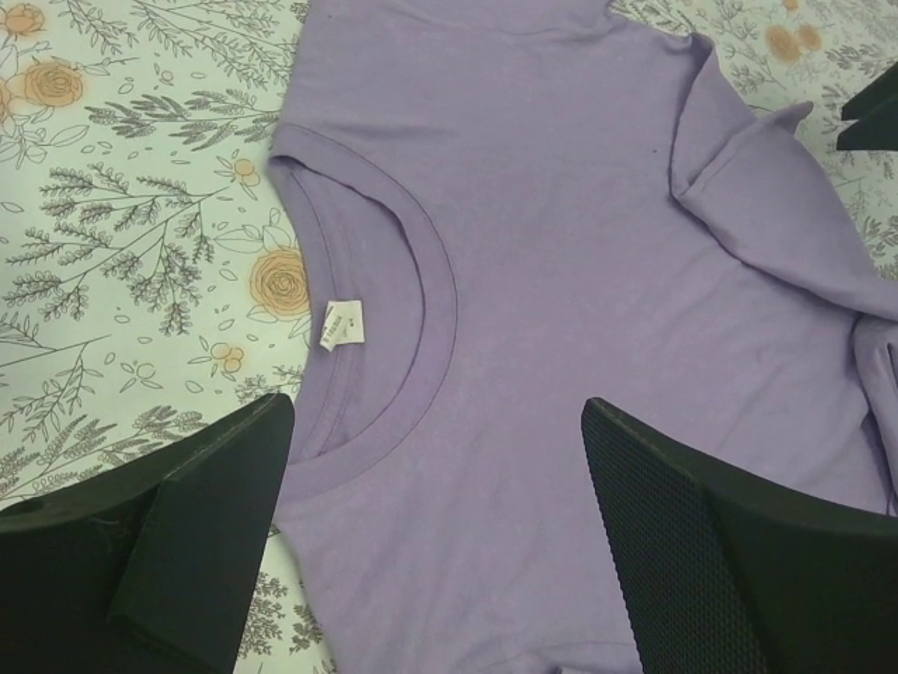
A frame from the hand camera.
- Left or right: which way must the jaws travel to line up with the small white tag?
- From what I can see, left.
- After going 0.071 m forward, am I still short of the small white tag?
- Yes.
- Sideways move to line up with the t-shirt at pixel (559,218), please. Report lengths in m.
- Something like 0.08 m right.
